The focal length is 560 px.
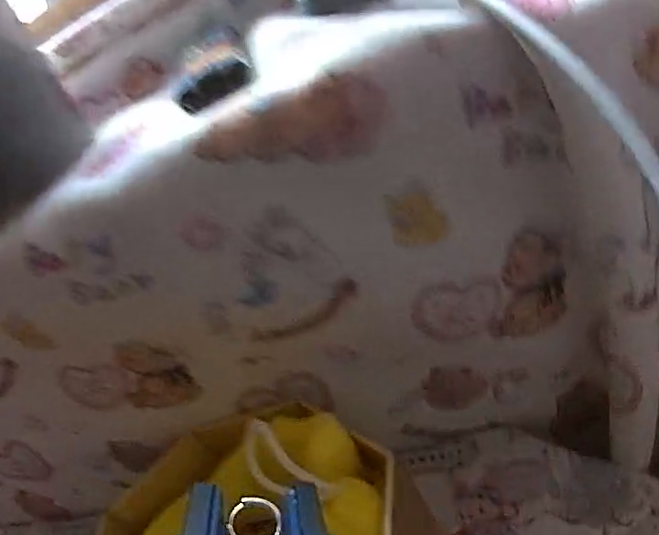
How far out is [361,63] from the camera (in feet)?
0.43

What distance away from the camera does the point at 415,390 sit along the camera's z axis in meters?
0.20

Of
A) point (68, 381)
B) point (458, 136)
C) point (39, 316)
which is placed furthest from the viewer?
point (68, 381)

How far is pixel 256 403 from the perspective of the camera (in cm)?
20.0

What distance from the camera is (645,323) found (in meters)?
0.15

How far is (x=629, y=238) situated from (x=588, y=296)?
39mm

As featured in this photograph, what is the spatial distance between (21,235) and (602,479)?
21.5cm

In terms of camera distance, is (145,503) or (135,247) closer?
(135,247)

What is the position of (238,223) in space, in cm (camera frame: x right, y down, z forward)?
(-2.4, -1.2, 14.9)

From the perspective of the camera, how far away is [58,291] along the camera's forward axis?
0.525ft

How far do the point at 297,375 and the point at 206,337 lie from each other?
0.117ft

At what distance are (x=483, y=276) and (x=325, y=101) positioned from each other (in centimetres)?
7.0

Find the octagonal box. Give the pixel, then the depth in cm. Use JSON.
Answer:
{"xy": [403, 497], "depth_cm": 14.9}

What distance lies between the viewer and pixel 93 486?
0.762ft

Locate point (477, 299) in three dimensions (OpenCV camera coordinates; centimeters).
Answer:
(4.5, 0.9, 16.8)

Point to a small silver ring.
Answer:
(254, 527)

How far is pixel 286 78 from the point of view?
0.456 ft

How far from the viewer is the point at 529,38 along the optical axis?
0.10 m

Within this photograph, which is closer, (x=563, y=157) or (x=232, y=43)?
(x=563, y=157)
